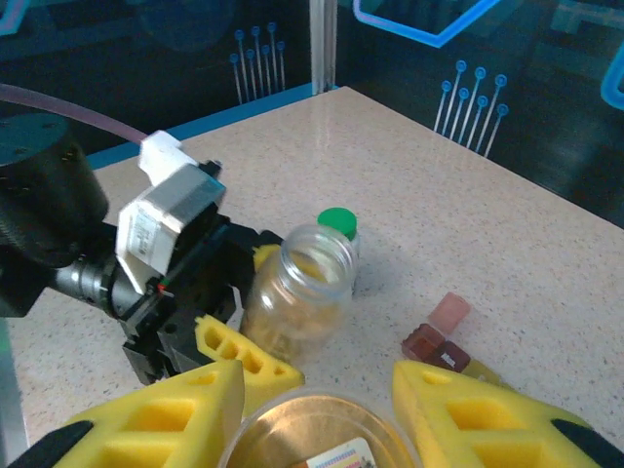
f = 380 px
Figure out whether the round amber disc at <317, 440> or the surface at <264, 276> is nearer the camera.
Looks like the round amber disc at <317, 440>.
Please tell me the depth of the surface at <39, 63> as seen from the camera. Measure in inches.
Roughly 22.4 in from the viewpoint.
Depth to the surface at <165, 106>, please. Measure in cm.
72.4 cm, roughly.
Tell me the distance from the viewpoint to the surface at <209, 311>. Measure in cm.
24.3 cm or so.
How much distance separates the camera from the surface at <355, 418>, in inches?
I'd estimate 3.1 in.
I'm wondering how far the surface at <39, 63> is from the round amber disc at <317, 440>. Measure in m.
Somewhere around 0.712 m.
